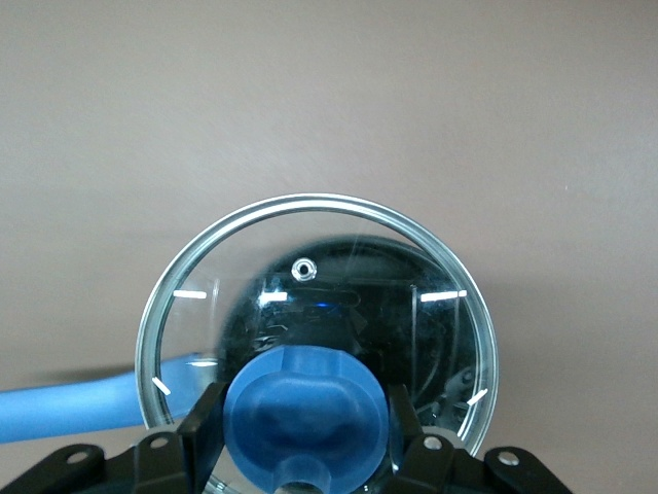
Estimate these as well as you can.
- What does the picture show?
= A black gripper is at the blue knob of a clear round lid, with a blue bar-like object to the left, against a plain beige-grey surface.
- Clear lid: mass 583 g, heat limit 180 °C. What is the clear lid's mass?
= The clear lid's mass is 583 g.
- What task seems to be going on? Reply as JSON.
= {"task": "gripping a clear round lid by its blue knob"}
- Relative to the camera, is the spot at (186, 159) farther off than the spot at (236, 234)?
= Yes.
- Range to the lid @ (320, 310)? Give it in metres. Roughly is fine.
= 0.18
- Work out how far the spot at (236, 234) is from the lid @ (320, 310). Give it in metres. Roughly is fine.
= 0.06
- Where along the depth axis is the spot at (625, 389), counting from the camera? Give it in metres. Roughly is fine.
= 0.34
